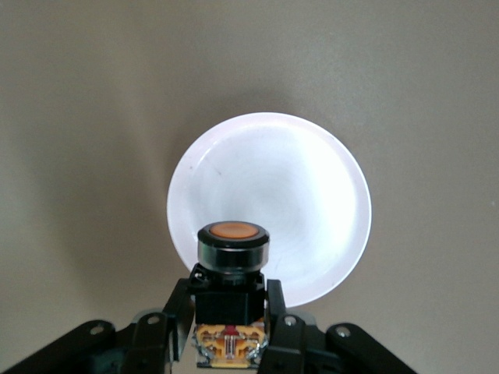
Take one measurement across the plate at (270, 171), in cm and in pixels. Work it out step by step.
Real size ≈ 18.4 cm
Edge pixels: (176, 167), (366, 239)
Size in the image = √((366 − 176)² + (239 − 167)²) = 203 px
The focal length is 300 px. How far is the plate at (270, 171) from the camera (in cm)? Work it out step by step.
Depth = focal length × real size ÷ size in the image = 300 × 18.4 ÷ 203 = 27.2 cm
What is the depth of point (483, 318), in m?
0.285
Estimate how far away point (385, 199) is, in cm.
27.3
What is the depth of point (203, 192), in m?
0.287
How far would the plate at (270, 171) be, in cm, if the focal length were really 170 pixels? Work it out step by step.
Depth = focal length × real size ÷ size in the image = 170 × 18.4 ÷ 203 = 15.4 cm
